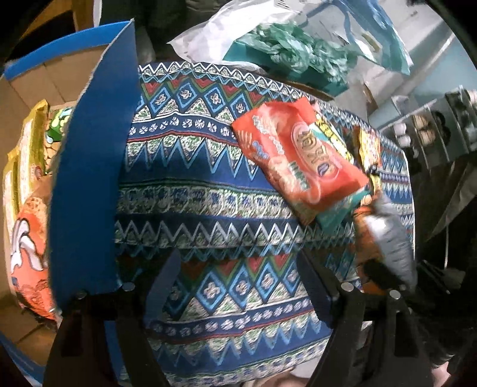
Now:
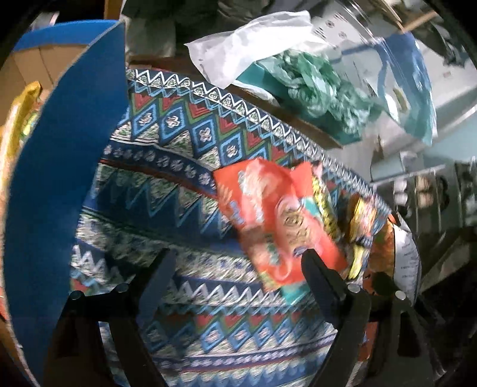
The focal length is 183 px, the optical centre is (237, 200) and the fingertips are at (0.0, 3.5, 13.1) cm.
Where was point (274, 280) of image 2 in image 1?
[309, 208]
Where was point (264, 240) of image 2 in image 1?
[290, 169]
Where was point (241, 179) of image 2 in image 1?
[256, 122]
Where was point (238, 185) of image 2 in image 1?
[255, 127]
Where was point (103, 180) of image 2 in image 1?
[134, 154]
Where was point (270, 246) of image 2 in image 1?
[297, 173]
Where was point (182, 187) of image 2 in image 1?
[209, 139]
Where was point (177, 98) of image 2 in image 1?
[183, 76]
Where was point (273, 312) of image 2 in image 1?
[316, 247]
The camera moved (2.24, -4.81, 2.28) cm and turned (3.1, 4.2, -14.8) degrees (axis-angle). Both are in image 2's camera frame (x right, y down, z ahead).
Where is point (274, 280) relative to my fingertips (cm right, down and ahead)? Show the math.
Match in image 1: (309, 208)
Lens distortion: too large to triangulate
Estimated depth ≈ 17.9 cm
Right of the camera ≈ 3.9 cm
Down from the camera ≈ 8.6 cm
Offset = (right, down, depth) - fingertips = (3.9, 8.6, 17.9) - (0.0, 3.5, 13.1) = (3.9, 5.1, 4.8) cm
Would the fingertips close on that exact spot? no
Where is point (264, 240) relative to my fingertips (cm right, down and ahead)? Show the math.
Match in image 1: (290, 169)
Lens distortion: small
Corrected for the turn = (290, 169) rotated by (-3.1, -4.2, 14.8) degrees = (280, 192)
Shift in y = 192 - 240 = -48 px
Pixels from centre = 192 - 200 = -8 px
Depth = (focal length × move down - pixels from centre × move ahead) / shift = (183 × (-4.81) - (-8) × 2.28) / (-48) = (-880.23 - (-18.24)) / (-48) = -861.99 / (-48) = 18.0 cm
Right of the camera ≈ 2.8 cm
Down from the camera ≈ 4.1 cm
Offset = (right, down, depth) - fingertips = (2.8, 4.1, 18.0) - (0.0, 3.5, 13.1) = (2.8, 0.6, 4.9) cm
Would the fingertips close on that exact spot? no
